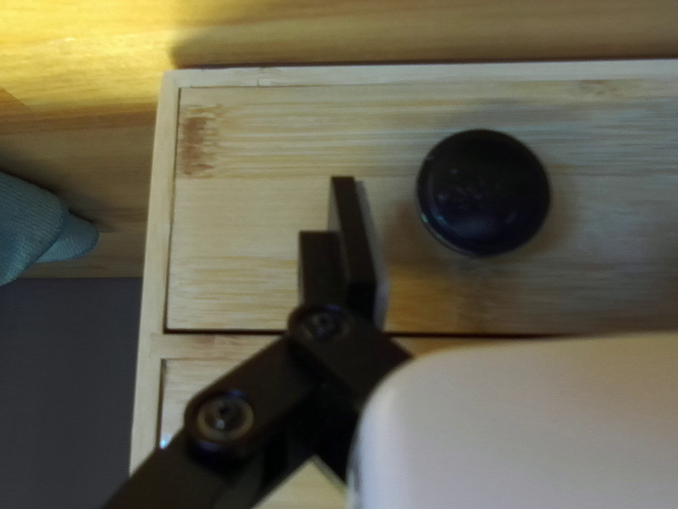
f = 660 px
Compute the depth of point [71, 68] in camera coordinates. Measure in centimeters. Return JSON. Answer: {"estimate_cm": 19.0}
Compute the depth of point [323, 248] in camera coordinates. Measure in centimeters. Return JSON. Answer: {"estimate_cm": 12.7}
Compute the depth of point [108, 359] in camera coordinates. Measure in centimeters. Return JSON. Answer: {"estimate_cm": 61.7}
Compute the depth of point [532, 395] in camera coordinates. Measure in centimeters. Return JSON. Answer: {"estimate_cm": 7.4}
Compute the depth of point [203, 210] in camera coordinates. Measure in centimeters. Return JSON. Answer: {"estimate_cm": 17.3}
